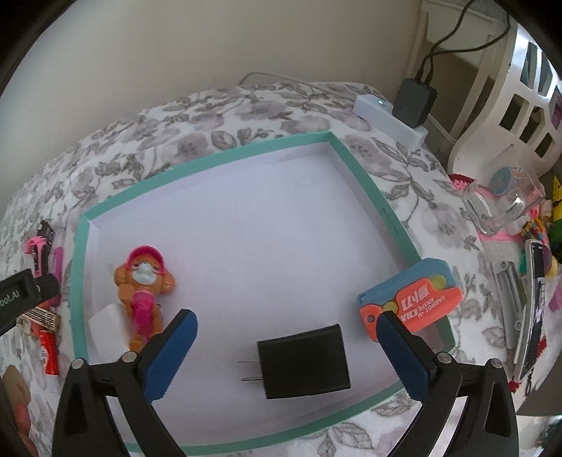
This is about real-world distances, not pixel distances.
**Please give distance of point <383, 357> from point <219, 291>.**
134 mm.

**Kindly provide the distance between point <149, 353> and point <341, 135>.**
288 mm.

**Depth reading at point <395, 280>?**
131 mm.

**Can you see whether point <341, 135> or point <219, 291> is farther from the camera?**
Point <341, 135>.

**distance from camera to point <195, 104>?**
292 mm.

